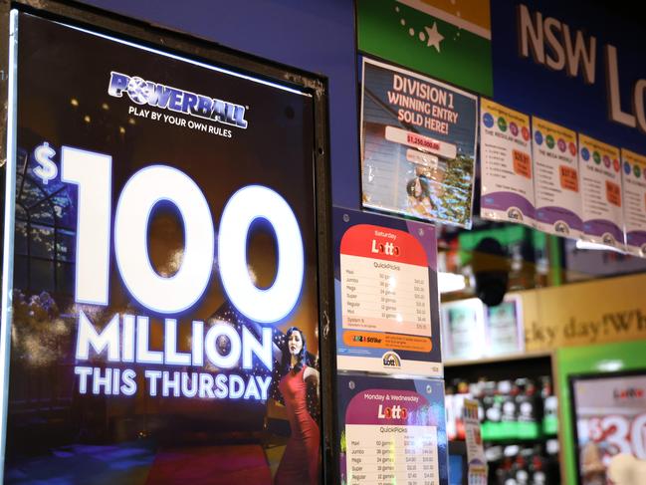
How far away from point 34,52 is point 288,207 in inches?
28.6

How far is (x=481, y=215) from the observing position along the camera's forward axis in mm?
3004

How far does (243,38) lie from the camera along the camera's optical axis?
238 centimetres

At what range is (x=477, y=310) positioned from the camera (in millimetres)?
7336

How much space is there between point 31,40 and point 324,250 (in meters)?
0.89

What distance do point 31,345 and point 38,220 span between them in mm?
248

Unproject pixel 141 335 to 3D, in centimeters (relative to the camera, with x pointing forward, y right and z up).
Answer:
(197, -38, -20)

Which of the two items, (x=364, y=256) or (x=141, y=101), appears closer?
(x=141, y=101)

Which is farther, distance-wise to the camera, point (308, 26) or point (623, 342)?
point (623, 342)

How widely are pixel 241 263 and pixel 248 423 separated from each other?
37cm

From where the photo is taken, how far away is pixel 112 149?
6.59 ft

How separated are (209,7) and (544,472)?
16.3 ft

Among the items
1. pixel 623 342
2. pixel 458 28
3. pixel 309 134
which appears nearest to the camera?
pixel 309 134

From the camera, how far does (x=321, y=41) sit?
8.47ft

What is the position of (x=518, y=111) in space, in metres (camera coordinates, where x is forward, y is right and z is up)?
(3.24, 0.68, 0.46)

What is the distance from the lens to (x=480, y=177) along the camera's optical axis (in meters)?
3.05

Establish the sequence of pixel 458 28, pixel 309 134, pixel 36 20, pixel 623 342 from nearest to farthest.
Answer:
pixel 36 20
pixel 309 134
pixel 458 28
pixel 623 342

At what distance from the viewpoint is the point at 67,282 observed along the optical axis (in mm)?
1867

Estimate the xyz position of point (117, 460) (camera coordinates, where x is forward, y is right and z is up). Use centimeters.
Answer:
(187, -41, -44)

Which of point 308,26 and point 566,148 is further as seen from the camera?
point 566,148

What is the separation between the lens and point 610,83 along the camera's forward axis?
12.3 feet

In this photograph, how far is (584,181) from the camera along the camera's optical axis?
3471 millimetres

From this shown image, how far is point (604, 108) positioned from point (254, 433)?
7.31ft
